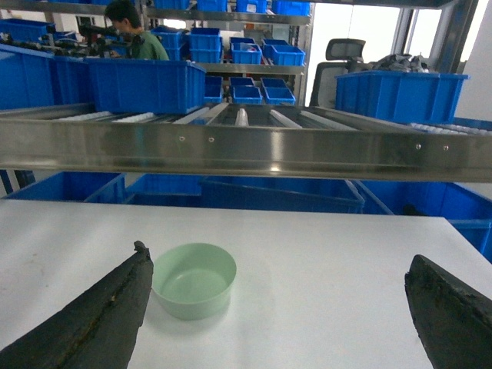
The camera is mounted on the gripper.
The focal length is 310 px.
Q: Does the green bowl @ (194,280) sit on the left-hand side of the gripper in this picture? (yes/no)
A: yes
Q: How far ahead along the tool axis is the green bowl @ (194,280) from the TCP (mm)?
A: 253 mm
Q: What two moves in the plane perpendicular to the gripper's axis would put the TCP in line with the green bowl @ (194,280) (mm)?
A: left: 99 mm / down: 278 mm
